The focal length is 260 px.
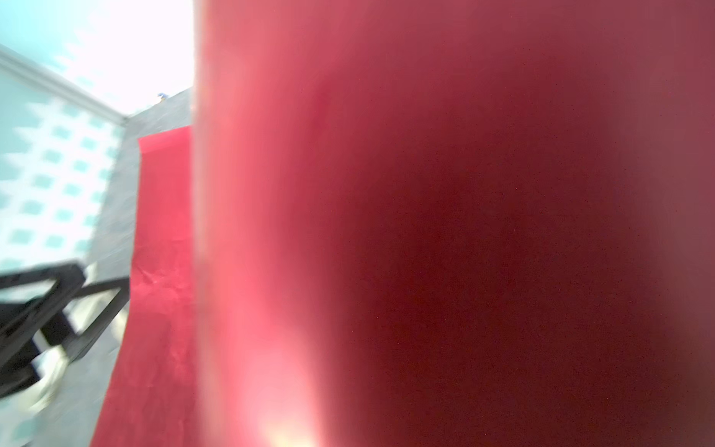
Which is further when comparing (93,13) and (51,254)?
(51,254)

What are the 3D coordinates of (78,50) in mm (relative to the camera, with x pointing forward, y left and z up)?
(505, 584, 339)

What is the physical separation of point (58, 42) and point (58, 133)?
0.210 m

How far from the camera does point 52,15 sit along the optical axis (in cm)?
43.6

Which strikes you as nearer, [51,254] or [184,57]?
[184,57]

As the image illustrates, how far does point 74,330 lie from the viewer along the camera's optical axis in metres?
0.228

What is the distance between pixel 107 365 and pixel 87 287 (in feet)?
1.046

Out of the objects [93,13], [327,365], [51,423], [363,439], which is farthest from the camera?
[51,423]

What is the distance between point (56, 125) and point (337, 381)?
3.029ft

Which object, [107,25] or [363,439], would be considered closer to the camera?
[363,439]

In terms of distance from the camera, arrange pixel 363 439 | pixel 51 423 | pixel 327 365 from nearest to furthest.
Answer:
pixel 363 439, pixel 327 365, pixel 51 423

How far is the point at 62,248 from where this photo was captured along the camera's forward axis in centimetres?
59.0

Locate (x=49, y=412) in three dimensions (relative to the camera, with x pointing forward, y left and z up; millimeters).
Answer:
(479, 581, -333)

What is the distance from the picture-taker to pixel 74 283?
0.561ft

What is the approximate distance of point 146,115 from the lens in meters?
0.604

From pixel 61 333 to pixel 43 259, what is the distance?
1.845 ft

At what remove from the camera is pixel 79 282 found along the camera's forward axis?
172 millimetres

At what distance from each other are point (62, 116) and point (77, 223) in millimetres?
248

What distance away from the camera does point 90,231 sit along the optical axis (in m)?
0.637

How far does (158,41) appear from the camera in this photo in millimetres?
484

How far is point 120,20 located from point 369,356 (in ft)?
2.230

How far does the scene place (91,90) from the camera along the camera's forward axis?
607 millimetres

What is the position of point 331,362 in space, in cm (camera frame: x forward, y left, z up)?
(16.9, 1.7, -8.4)
